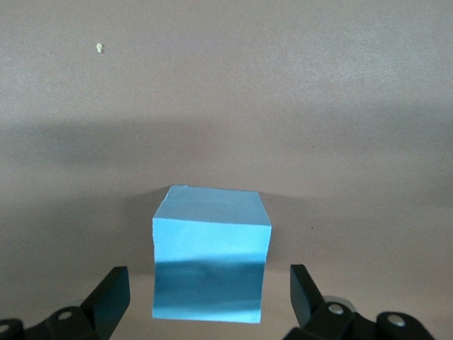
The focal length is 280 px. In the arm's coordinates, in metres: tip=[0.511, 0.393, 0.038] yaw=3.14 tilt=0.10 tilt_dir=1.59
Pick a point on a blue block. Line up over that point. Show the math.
Blue block: at (210, 255)
Going straight down, the gripper lands at: (210, 270)
Offset right in the image ~ 0.002 m
Offset up in the image ~ 0.023 m
Image right, in the arm's axes = (cos(yaw), sin(yaw)) = (cos(3.14), sin(3.14)) = (-1.000, 0.002)
Image up, in the arm's axes = (-sin(yaw), cos(yaw)) = (-0.002, -1.000)
Move = offset right * image right + offset up * image up = 0.002 * (-1.000, 0.002) + 0.023 * (-0.002, -1.000) = (-0.002, -0.023) m
New position = tip + move = (0.511, 0.393) + (-0.002, -0.023) = (0.509, 0.370) m
Distance to move = sqrt((-0.002)**2 + (-0.023)**2) = 0.023 m
Lined up already (within 0.02 m)? 0.023 >= 0.02, so no
